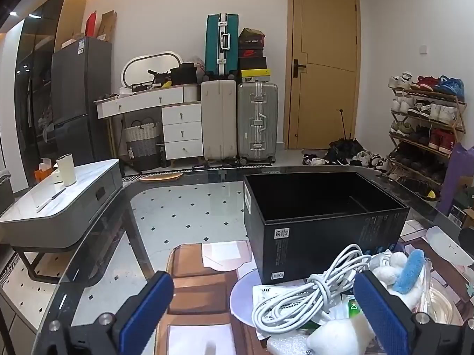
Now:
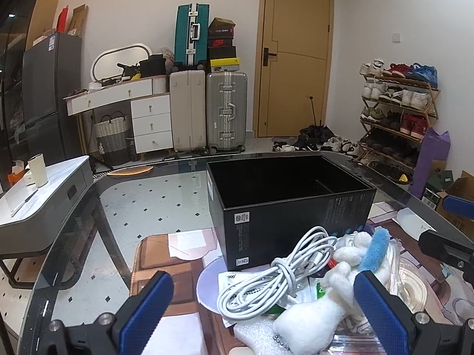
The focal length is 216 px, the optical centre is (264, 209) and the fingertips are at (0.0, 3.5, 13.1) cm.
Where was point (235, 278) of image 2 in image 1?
[270, 292]
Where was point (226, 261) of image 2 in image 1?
[261, 275]
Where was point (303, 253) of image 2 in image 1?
[339, 270]
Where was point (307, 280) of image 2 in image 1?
[340, 297]
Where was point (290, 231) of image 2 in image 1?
[325, 247]
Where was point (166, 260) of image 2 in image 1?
[199, 270]
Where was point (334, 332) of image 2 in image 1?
[365, 349]
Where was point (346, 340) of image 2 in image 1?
out of view
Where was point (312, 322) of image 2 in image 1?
[346, 339]
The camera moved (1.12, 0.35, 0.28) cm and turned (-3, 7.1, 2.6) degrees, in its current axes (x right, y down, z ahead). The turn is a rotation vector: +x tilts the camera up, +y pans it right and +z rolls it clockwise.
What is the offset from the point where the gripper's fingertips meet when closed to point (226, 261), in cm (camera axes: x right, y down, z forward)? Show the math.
In image 1: (261, 275)
Lens distortion: too large to triangulate
Estimated depth ≈ 20.4 cm
Right of the camera ≈ -3.7 cm
Down from the camera ≈ 5.1 cm
Offset = (right, down, depth) − fingertips = (-3.7, 5.1, 20.4) − (0.0, 3.5, 13.1) = (-3.7, 1.6, 7.3) cm
Would the fingertips close on that exact spot? no
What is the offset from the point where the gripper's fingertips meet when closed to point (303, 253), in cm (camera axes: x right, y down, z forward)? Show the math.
In image 1: (339, 270)
Lens distortion: small
With the camera's turn undone = (339, 270) rotated by (3, -7.1, -2.6) degrees = (312, 253)
Disparity in x = 312 − 303 = 9 px, too small to triangulate
Estimated depth ≈ 17.2 cm
Right of the camera = (x − centre x) × depth ÷ focal length = (303 − 264) × 17.2 ÷ 216 = 3.1 cm
Down from the camera = (y − centre y) × depth ÷ focal length = (253 − 209) × 17.2 ÷ 216 = 3.5 cm
Offset = (right, down, depth) − fingertips = (3.1, 3.5, 17.2) − (0.0, 3.5, 13.1) = (3.1, 0.0, 4.1) cm
Would the fingertips close on that exact spot? no
